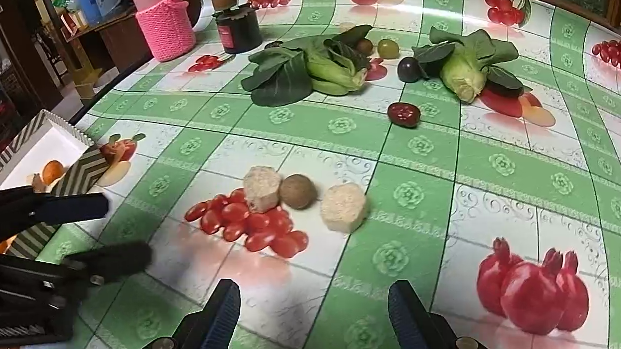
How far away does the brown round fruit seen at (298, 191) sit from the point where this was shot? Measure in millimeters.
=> ~191 mm
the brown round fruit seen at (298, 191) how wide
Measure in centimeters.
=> ~2.5 cm
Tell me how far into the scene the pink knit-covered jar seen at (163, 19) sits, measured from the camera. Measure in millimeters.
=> ~359 mm
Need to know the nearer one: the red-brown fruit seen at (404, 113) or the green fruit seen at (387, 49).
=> the red-brown fruit
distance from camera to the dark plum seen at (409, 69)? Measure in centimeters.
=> ~27.3 cm
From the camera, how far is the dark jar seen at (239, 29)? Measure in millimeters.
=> ~353 mm
